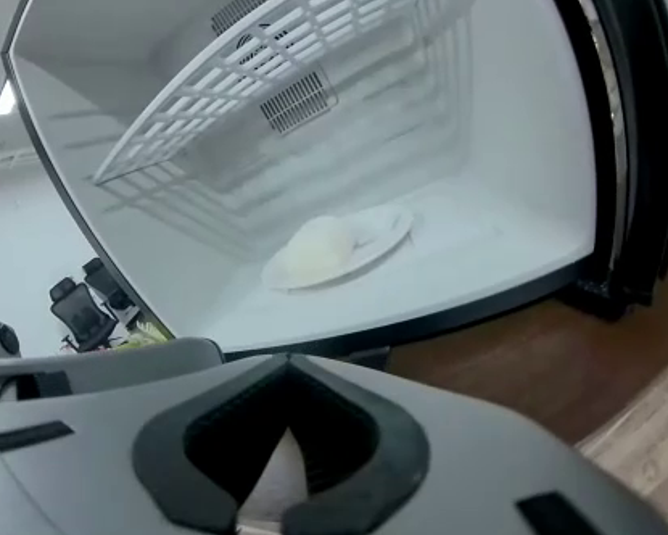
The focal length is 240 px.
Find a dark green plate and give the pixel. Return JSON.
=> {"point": null}
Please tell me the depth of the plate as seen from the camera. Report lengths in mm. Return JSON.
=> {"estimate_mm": 239}
